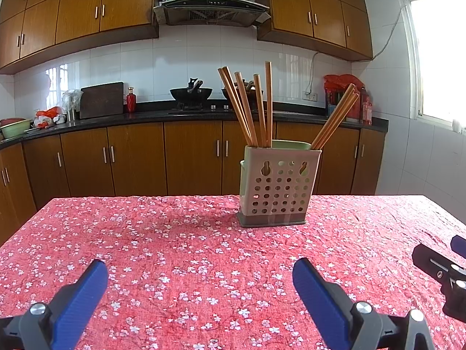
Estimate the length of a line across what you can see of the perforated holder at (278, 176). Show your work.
Physical size ≈ 15.6 cm
Edge pixels: (277, 225), (281, 140)
Size in pixels = sqrt((281 - 277)^2 + (225 - 140)^2) = 85 px
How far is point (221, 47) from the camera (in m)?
1.67
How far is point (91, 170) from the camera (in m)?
1.45
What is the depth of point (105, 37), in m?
1.34
